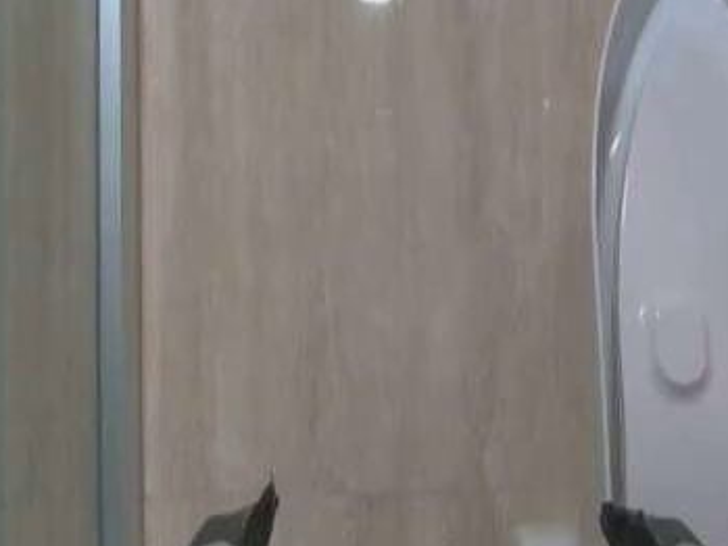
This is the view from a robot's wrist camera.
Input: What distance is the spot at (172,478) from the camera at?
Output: 636 mm.
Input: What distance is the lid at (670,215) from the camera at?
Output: 391 mm.
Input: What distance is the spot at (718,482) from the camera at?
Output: 348 mm.
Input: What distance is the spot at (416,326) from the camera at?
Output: 636 mm.
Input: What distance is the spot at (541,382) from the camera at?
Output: 622 mm.
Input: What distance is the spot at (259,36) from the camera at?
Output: 678 mm.
